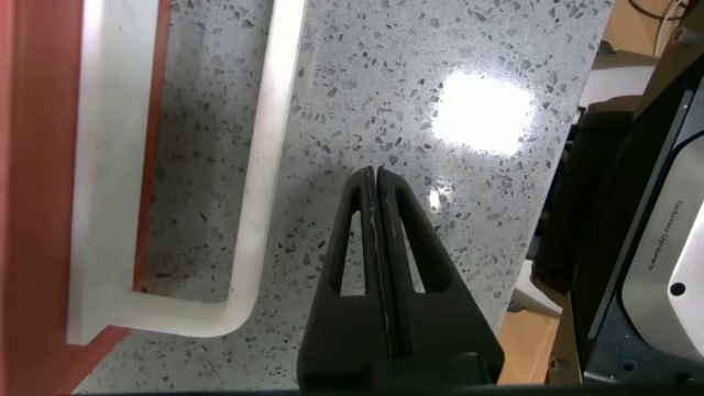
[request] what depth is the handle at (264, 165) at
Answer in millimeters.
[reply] about 115 mm
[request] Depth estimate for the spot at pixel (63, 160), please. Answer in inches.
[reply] about 4 in
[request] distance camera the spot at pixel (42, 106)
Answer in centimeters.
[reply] about 8 cm
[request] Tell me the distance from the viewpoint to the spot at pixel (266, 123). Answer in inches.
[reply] about 4 in
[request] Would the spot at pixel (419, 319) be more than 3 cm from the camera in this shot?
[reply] yes
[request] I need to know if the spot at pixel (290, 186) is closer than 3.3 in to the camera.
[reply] no
